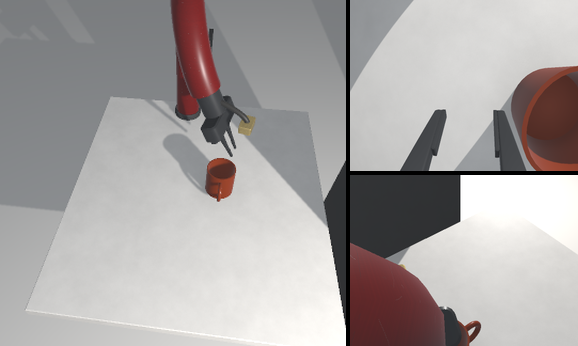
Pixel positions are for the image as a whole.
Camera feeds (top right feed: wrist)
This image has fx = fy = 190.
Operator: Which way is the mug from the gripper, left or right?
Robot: right
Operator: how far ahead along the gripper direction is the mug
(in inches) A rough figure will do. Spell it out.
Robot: two inches
